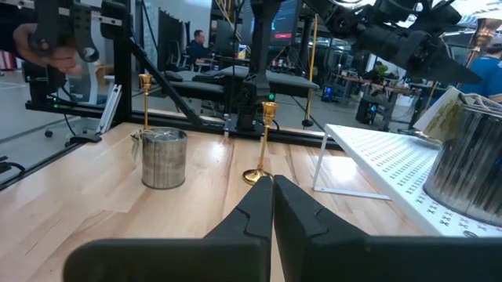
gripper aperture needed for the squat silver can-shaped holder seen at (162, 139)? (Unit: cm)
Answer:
To grasp the squat silver can-shaped holder seen at (162, 139), the gripper must open about 7.0 cm.
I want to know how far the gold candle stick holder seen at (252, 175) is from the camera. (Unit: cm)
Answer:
The camera is separated from the gold candle stick holder seen at (252, 175) by 52.7 cm.
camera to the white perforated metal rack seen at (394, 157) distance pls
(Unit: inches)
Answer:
The estimated depth of the white perforated metal rack seen at (394, 157) from the camera is 14.1 in.
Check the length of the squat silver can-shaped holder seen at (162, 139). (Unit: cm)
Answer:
The maximum extent of the squat silver can-shaped holder seen at (162, 139) is roughly 10.7 cm.
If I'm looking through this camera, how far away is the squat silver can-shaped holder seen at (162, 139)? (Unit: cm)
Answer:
The depth of the squat silver can-shaped holder seen at (162, 139) is 42.5 cm.
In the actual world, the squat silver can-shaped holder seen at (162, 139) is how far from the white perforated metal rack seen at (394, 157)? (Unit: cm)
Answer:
The estimated distance from the white perforated metal rack seen at (394, 157) to the squat silver can-shaped holder seen at (162, 139) is 35.7 cm.
